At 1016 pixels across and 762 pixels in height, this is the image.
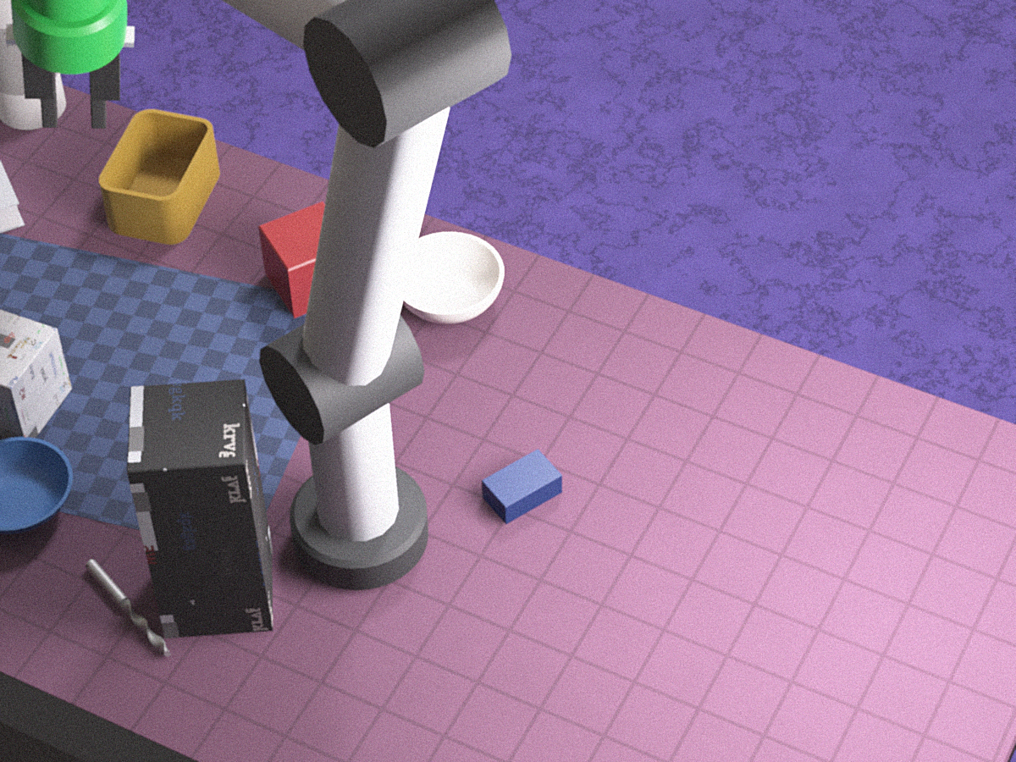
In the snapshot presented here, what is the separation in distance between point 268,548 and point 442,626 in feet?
0.457

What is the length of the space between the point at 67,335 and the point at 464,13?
0.737 m

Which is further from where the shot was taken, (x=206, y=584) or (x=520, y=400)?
(x=520, y=400)

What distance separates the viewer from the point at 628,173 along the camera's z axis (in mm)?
3258

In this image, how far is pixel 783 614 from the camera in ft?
5.554

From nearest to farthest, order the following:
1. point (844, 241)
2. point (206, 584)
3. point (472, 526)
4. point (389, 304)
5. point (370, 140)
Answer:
point (370, 140) < point (389, 304) < point (206, 584) < point (472, 526) < point (844, 241)

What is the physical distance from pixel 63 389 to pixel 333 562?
291 millimetres

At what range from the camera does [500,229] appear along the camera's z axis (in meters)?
3.193

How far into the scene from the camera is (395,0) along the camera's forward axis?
1.240 metres

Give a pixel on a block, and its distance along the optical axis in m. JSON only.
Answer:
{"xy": [521, 486], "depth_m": 1.746}

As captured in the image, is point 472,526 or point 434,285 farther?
point 434,285

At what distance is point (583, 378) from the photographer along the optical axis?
1843 mm

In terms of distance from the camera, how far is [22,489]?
1.776m

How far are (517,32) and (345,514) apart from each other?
1.887 metres

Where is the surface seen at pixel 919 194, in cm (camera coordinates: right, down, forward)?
(56.6, -25.7, 322.0)

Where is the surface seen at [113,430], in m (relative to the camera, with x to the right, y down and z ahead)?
(-0.306, 0.038, 1.818)

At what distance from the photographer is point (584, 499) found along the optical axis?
176.5 centimetres

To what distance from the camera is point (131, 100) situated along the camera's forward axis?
337.7cm
